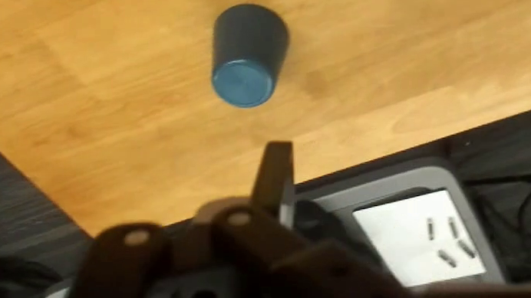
Question: Estimate the dark cup at column 249, row 28's real width, not how big it looks in the image. Use meters.
Answer: 0.065 meters

